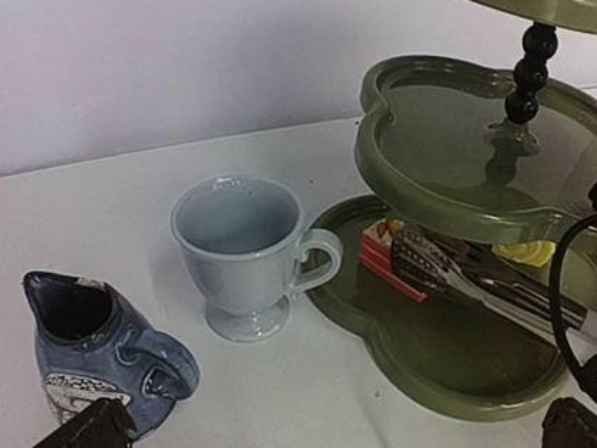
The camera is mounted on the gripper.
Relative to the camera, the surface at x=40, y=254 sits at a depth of 0.418 m.
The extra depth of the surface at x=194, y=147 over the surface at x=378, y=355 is 0.229 m.
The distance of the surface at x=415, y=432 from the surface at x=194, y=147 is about 0.402 m.
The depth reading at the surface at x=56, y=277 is 0.277 m.
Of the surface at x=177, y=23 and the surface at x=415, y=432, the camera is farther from the surface at x=177, y=23.
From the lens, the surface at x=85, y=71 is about 0.492 m away.
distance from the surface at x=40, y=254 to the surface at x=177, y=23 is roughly 0.280 m
